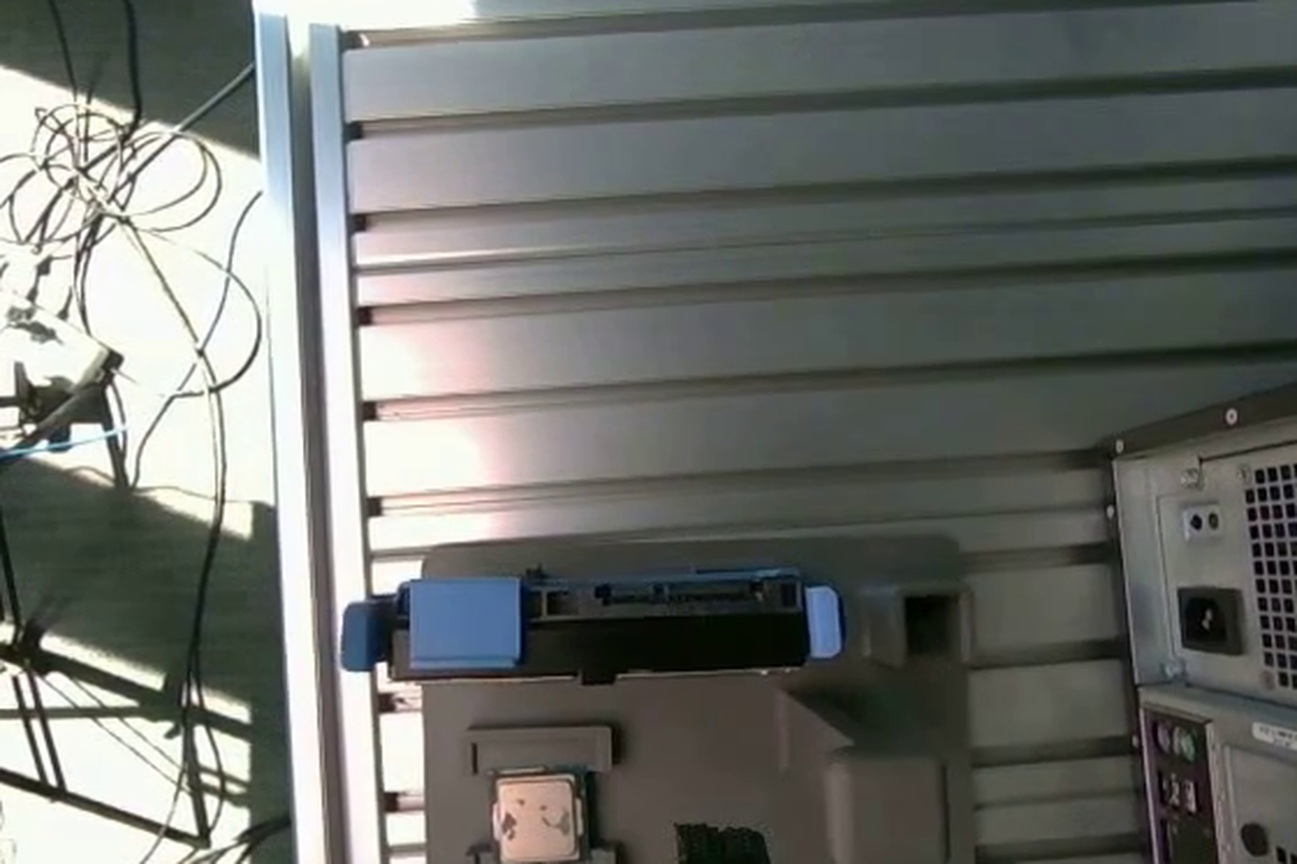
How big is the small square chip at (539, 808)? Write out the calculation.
True size ~ 3.4 cm
Opposite edges: (539, 774), (539, 862)
Size in pixels = 862 - 774 = 88 px
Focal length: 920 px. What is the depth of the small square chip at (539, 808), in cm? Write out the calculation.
Depth = focal length * true size / size in pixels = 920 * 3.4 / 88 = 35.5 cm
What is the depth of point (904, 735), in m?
0.37
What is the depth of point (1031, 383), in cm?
38.2
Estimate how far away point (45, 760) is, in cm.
117.1
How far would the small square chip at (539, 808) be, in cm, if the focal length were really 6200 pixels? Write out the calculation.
Depth = focal length * true size / size in pixels = 6200 * 3.4 / 88 = 239.5 cm
